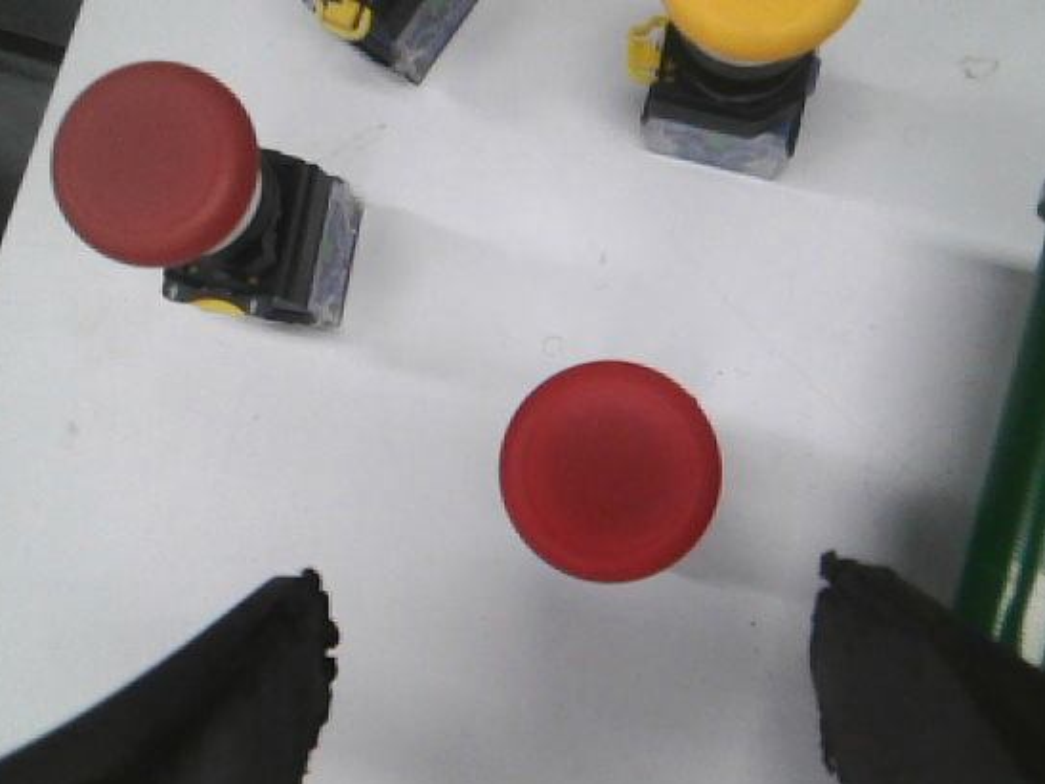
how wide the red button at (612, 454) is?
3.8 centimeters
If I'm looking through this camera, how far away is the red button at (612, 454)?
16.0 centimeters
